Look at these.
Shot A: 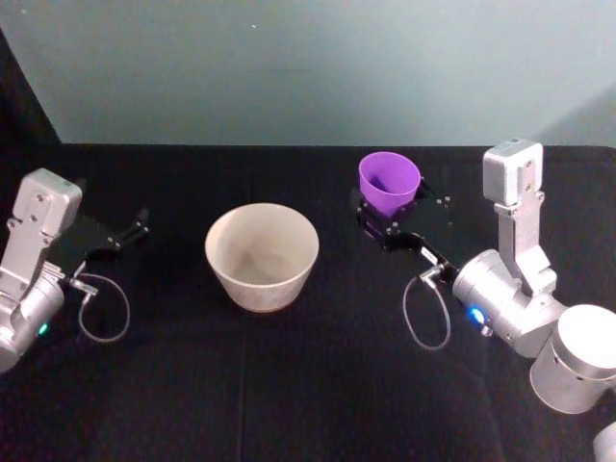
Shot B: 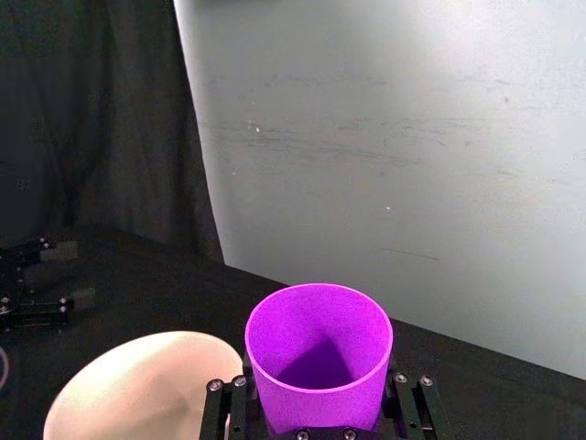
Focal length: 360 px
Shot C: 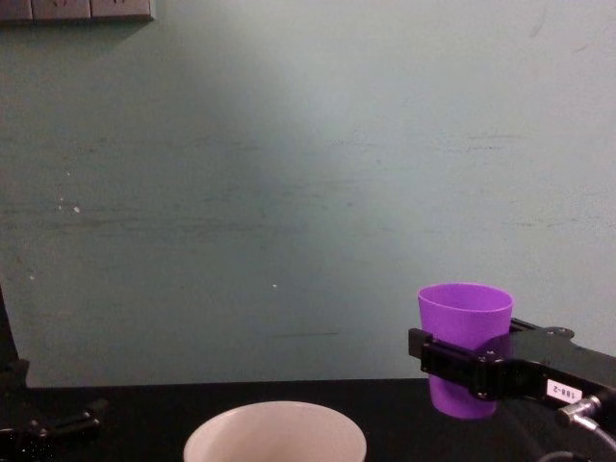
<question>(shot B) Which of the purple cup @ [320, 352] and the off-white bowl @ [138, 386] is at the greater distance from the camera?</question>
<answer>off-white bowl</answer>
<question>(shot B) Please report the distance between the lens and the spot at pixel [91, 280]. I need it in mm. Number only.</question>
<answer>566</answer>
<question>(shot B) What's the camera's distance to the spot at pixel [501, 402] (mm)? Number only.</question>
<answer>332</answer>
